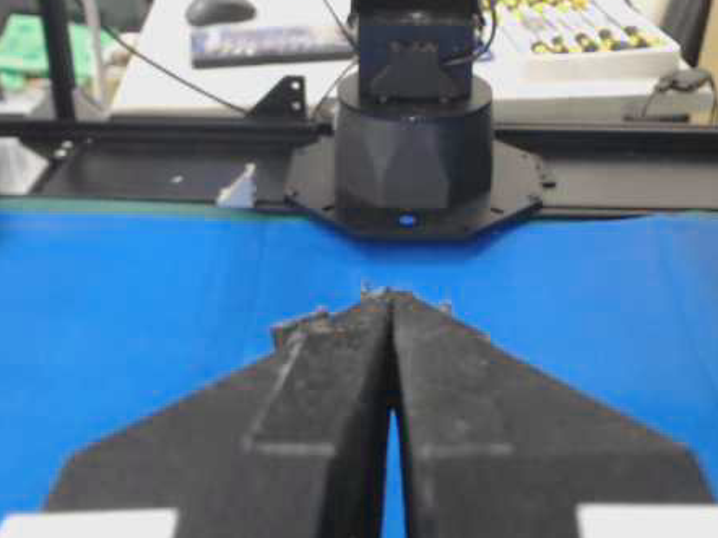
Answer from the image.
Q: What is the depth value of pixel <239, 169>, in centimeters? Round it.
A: approximately 90 centimeters
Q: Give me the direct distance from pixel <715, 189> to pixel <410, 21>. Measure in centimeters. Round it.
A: approximately 31 centimeters
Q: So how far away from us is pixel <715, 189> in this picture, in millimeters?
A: approximately 864 millimeters
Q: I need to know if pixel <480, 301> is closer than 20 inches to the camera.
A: no
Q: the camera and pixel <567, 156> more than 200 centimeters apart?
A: no
